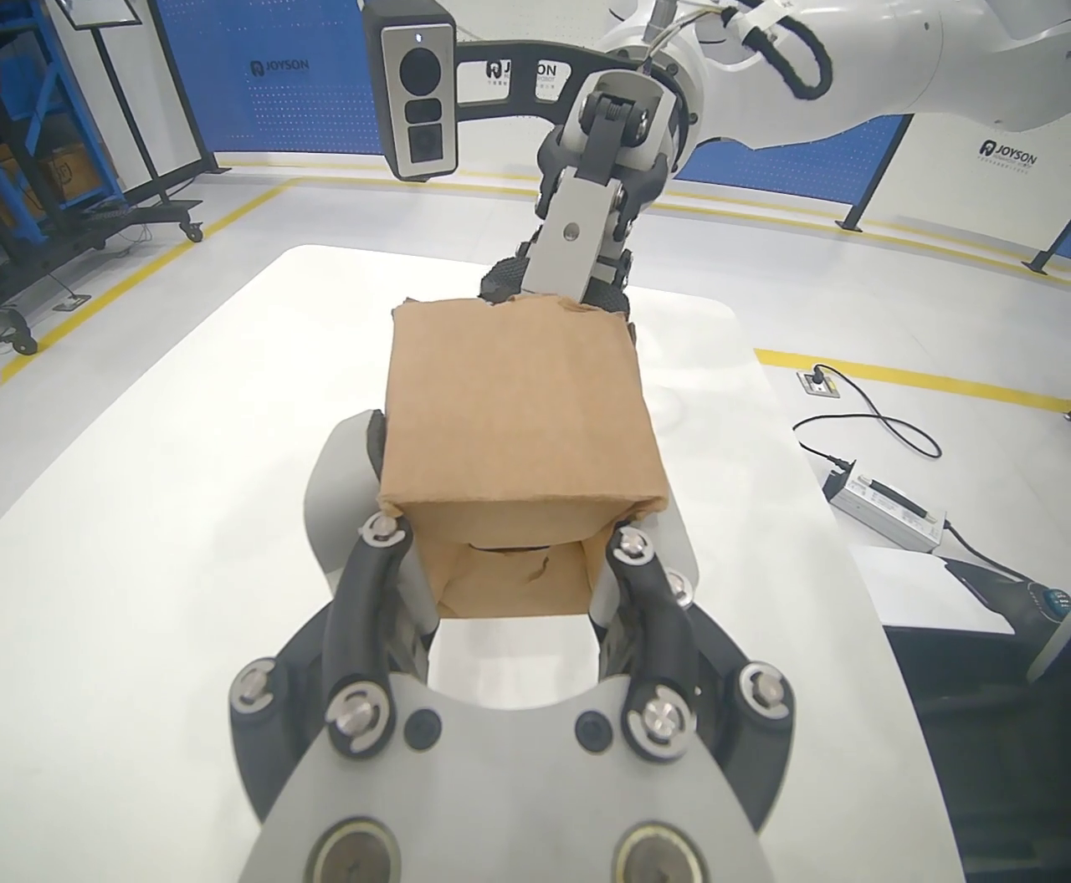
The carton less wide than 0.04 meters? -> no
